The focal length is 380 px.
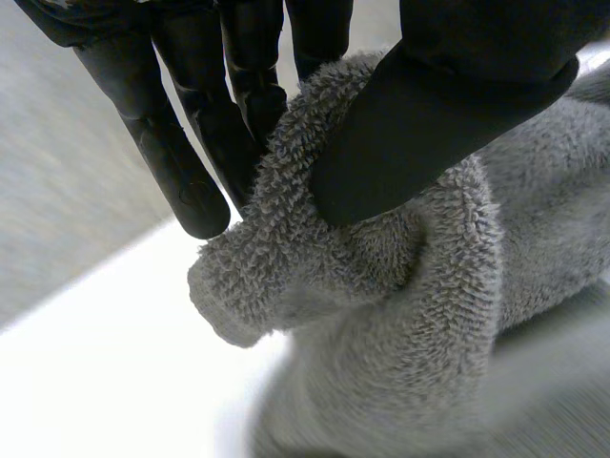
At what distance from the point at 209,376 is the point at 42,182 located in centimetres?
39.9

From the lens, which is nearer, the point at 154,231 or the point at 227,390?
the point at 227,390

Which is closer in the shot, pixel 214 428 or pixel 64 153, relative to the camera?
pixel 214 428

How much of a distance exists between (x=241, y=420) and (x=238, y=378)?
45 mm

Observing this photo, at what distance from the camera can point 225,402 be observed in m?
0.38

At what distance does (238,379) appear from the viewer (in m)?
0.39

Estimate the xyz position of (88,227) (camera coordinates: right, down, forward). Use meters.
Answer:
(-0.352, -0.007, 0.601)

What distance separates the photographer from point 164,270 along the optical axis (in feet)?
1.83

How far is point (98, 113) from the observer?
58.3 cm

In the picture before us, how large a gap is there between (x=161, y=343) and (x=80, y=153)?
0.34 m

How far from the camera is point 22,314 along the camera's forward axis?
1.851 ft

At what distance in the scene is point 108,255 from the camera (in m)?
0.62

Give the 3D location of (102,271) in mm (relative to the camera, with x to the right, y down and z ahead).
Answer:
(-329, 64, 602)

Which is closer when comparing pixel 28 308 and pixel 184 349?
pixel 184 349

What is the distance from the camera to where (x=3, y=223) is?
1.753ft

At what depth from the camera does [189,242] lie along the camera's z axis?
0.60 m

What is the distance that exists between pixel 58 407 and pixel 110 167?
36.1 cm
